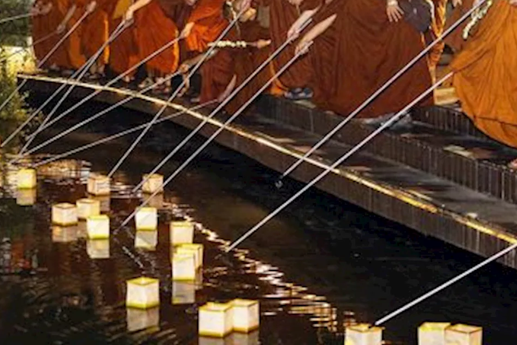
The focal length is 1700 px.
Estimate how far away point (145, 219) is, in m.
9.953
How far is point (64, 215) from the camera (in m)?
10.117
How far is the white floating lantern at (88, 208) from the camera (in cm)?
1021.9
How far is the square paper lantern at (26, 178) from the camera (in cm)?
1154.7
